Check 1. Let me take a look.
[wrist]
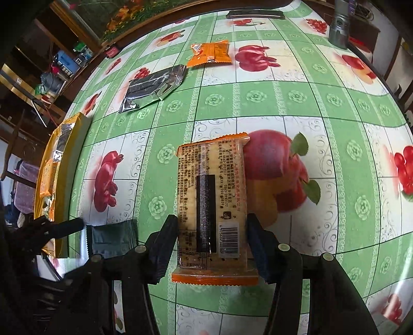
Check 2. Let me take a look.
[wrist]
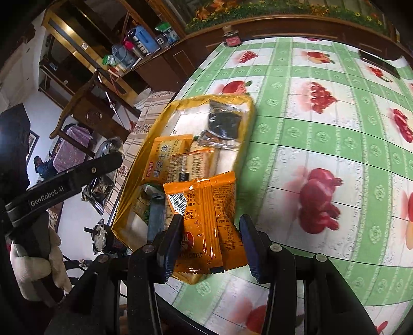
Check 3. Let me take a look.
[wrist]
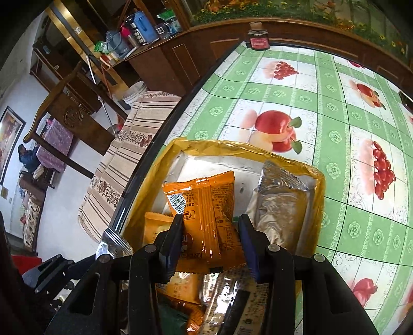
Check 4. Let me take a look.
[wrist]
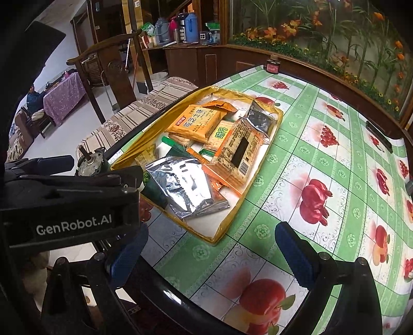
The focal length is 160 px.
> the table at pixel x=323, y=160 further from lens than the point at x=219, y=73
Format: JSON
{"result": false}
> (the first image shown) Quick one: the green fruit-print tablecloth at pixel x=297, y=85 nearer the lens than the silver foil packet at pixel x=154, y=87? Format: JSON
{"result": true}
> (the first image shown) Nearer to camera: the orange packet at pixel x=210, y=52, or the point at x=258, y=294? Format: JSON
{"result": "point at x=258, y=294"}
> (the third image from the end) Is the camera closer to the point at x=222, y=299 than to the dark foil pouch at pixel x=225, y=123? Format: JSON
{"result": true}
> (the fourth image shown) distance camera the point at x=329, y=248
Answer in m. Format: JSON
{"result_m": 0.169}
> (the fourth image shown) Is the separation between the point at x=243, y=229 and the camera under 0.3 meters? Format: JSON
{"result": true}
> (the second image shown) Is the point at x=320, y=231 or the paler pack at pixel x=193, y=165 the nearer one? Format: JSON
{"result": "point at x=320, y=231"}
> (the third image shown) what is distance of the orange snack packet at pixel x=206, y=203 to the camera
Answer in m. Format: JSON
{"result_m": 0.112}
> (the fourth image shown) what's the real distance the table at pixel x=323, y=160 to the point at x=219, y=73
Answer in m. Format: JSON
{"result_m": 1.452}
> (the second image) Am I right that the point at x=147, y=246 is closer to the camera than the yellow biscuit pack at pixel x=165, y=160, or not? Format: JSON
{"result": true}
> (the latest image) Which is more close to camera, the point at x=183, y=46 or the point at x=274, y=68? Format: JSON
{"result": "point at x=274, y=68"}
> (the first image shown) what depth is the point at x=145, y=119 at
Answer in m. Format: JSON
{"result_m": 0.195}
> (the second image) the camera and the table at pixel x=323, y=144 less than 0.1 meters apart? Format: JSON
{"result": false}
